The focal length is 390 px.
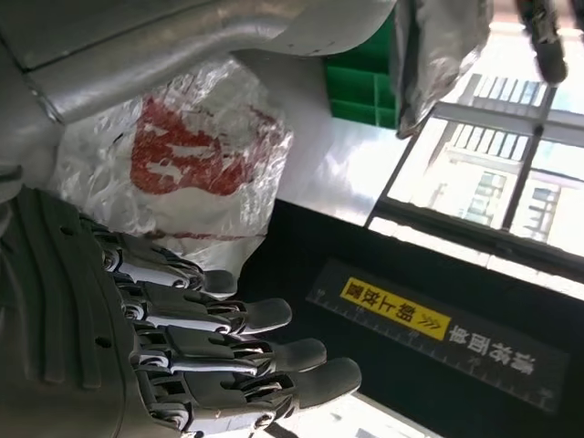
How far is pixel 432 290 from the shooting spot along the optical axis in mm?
329

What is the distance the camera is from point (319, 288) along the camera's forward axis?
13.68 inches

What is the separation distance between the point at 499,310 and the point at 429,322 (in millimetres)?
53

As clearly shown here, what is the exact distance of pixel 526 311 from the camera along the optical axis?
0.30m

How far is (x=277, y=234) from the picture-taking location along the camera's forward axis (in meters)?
0.39

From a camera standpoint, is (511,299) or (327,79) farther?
(327,79)

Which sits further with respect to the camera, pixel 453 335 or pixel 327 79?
pixel 327 79

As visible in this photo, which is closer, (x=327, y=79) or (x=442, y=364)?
(x=442, y=364)

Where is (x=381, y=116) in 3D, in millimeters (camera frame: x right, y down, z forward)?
(105, -121, 470)

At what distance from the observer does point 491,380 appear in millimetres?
285

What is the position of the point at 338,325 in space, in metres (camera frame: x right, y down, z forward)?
(0.039, 0.089, 0.328)

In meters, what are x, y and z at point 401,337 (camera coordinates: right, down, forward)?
(0.087, 0.094, 0.314)

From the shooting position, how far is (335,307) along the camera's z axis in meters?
0.34

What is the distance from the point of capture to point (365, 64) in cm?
41.1

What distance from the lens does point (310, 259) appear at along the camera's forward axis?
364 millimetres

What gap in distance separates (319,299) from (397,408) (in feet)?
0.34

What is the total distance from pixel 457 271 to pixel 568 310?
0.262ft

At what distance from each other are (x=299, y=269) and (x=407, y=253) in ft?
0.32

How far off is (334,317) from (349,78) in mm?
255

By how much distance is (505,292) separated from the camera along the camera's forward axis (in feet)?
1.03

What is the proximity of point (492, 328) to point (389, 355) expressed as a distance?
0.08m
